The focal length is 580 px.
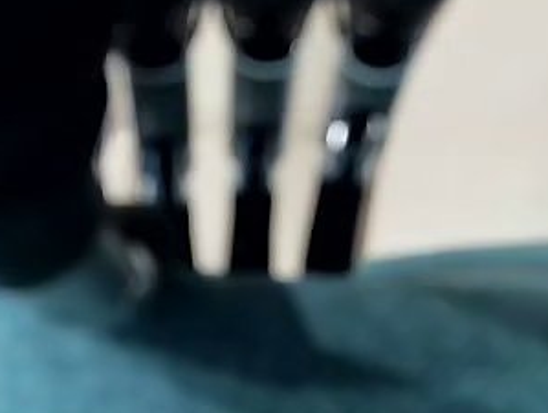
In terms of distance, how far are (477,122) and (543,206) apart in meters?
0.081

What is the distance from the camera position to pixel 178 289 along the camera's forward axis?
0.302 ft

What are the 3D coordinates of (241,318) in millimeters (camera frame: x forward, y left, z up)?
(89, 5, -18)

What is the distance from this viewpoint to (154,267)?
0.301 feet

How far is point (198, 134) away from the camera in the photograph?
0.593ft

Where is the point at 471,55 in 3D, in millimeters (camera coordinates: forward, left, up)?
(474, -148, 111)

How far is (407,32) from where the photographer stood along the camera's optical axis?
0.300 ft

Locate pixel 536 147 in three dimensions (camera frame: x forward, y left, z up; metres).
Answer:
(0.459, -0.193, 0.041)

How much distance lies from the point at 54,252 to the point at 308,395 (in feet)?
0.133

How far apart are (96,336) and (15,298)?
0.52 inches

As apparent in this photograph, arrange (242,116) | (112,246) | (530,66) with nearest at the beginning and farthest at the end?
(112,246), (242,116), (530,66)

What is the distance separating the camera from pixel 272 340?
0.087 metres

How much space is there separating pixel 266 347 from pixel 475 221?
42.1cm

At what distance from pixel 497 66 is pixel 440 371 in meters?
0.427

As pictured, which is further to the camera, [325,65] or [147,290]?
[325,65]

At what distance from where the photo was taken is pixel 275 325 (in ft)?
0.291

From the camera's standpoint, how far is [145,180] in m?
0.116

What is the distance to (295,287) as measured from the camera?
0.094 metres

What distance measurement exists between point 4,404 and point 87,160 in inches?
1.65

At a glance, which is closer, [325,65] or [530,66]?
[325,65]

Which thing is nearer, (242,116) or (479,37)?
(242,116)

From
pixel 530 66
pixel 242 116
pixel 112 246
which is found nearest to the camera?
pixel 112 246

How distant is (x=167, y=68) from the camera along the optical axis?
0.102 metres
